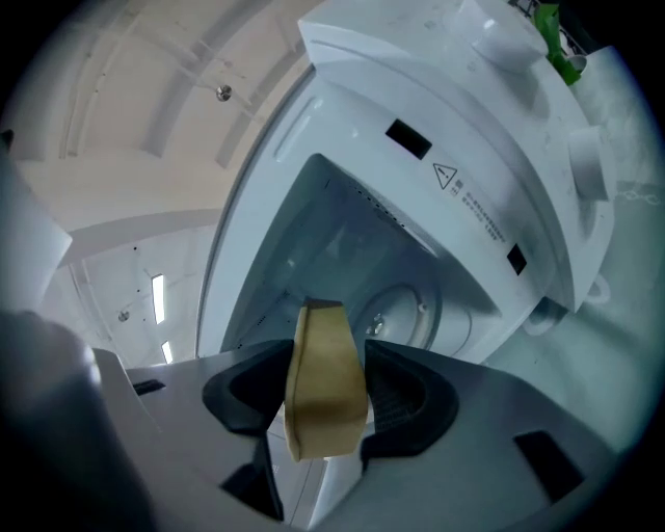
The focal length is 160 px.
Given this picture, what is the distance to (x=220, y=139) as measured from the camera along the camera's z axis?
214.9 centimetres

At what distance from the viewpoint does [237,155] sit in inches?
105.78

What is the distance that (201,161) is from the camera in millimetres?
2093

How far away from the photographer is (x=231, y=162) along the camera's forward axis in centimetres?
266.0

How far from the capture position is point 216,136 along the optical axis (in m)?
2.020

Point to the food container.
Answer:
(324, 379)
